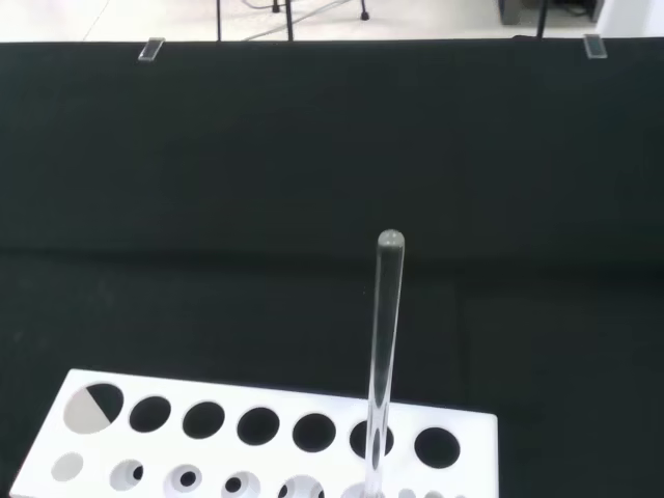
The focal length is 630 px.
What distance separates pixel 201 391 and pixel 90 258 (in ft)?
0.796

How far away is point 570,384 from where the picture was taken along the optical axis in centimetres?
41.8

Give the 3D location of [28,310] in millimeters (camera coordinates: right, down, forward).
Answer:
(-236, 47, 493)

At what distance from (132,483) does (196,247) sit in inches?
9.67

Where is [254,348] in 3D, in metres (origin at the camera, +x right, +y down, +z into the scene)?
(-0.057, 0.070, 0.454)

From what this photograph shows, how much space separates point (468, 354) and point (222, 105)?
1.245ft

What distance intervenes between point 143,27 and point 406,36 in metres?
0.955

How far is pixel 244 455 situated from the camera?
30.7cm

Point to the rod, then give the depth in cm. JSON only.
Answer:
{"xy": [382, 343], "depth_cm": 21.0}

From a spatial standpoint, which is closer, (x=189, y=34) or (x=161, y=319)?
(x=161, y=319)

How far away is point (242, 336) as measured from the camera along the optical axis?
461 mm

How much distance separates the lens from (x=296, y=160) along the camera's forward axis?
59.5 centimetres

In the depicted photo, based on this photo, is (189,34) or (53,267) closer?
(53,267)

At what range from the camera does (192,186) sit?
579 millimetres

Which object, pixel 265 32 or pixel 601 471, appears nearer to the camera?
pixel 601 471

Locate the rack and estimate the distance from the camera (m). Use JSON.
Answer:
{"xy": [259, 436], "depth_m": 0.329}

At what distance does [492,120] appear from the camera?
2.020ft

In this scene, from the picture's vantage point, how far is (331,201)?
55.3 cm

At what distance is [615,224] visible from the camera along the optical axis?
1.681ft
